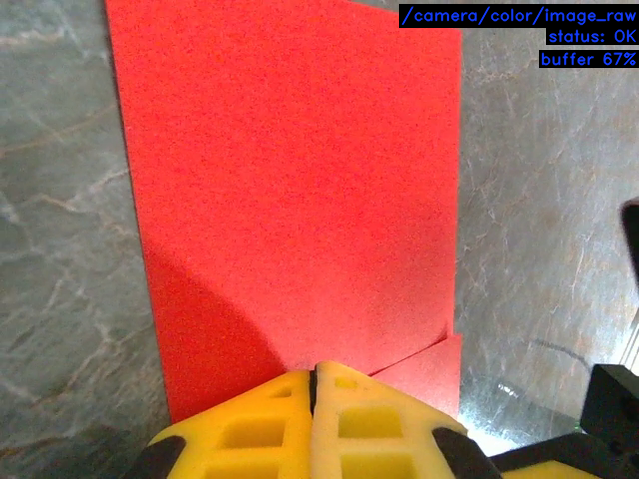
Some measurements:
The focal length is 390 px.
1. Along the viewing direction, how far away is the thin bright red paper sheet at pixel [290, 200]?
8.5 centimetres
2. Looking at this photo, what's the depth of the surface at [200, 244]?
7.2 centimetres
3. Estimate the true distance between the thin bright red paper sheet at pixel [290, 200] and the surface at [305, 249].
1.2 centimetres
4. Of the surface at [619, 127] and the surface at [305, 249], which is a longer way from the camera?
The surface at [619, 127]
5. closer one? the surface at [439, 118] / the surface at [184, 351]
The surface at [184, 351]
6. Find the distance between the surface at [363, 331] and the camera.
10.7 centimetres
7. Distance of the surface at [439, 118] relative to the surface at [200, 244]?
9.1 centimetres
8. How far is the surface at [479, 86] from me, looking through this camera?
14.5 centimetres
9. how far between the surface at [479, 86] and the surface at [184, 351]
13.7 centimetres
